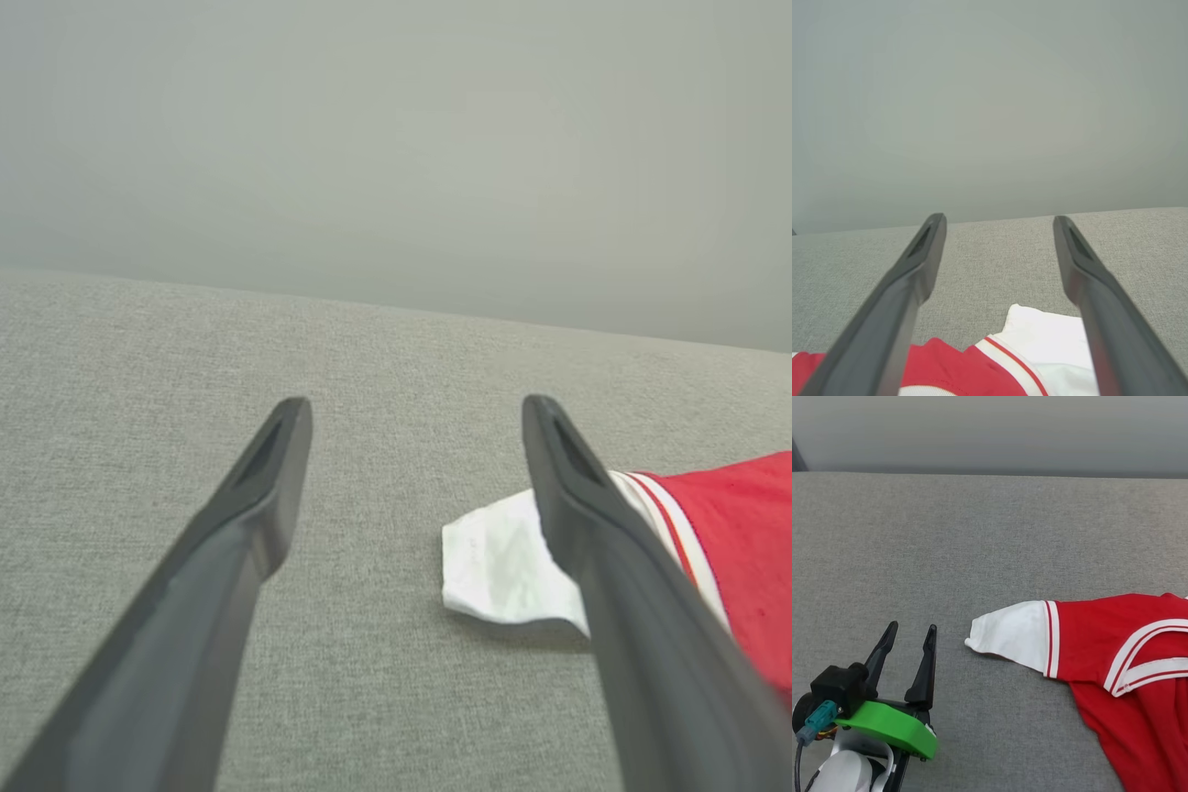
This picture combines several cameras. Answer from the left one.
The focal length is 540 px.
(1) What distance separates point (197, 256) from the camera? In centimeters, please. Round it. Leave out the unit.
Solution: 63
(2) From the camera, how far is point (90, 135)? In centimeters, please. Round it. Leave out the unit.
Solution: 54
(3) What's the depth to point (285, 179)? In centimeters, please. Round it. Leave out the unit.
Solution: 58
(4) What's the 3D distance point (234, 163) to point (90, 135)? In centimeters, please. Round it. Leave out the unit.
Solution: 15
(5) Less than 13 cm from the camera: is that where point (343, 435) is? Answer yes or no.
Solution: no
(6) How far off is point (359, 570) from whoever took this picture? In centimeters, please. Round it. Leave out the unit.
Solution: 22
